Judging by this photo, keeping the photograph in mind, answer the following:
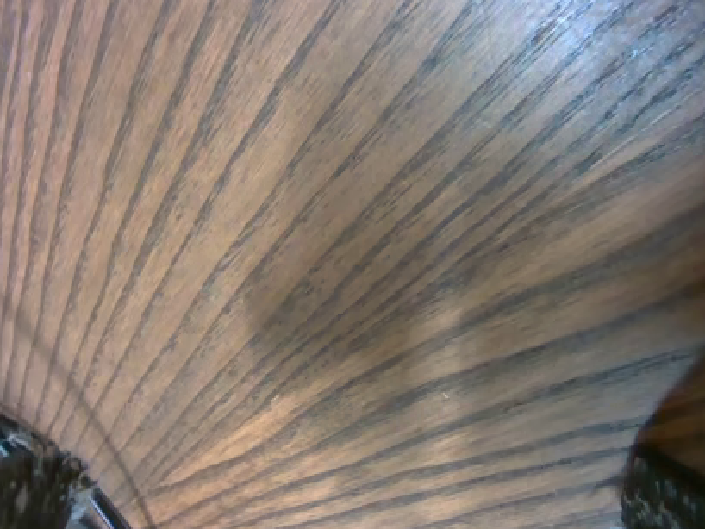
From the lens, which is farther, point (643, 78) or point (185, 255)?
point (185, 255)

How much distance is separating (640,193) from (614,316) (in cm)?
2.0

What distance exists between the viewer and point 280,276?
122 millimetres

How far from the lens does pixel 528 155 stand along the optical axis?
0.275 feet

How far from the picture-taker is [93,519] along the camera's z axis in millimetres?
246

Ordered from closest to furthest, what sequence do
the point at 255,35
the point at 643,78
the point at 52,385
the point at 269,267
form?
the point at 643,78 → the point at 255,35 → the point at 269,267 → the point at 52,385

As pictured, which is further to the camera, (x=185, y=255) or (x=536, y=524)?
(x=185, y=255)

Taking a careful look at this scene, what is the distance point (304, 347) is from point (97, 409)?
0.112 m

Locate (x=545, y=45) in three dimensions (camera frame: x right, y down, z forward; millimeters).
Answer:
(27, -30, 77)

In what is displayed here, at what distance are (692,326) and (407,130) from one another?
53mm

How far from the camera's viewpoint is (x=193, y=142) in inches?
4.70

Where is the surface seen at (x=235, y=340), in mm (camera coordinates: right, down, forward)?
(-29, 19, 140)

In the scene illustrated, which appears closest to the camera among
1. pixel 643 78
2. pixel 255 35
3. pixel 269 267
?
pixel 643 78

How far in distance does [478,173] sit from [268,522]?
131 mm

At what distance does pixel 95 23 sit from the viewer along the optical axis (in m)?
0.120

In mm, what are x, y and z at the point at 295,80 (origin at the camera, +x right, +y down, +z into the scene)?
(-10, -33, 100)

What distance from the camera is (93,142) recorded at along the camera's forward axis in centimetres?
13.7

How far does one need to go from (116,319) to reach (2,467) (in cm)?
9.0

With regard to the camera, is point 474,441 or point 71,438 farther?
point 71,438

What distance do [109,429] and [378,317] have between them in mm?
137

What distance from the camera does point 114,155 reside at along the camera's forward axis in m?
0.135

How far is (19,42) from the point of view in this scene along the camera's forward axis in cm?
13.7

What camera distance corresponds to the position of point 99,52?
0.123 meters
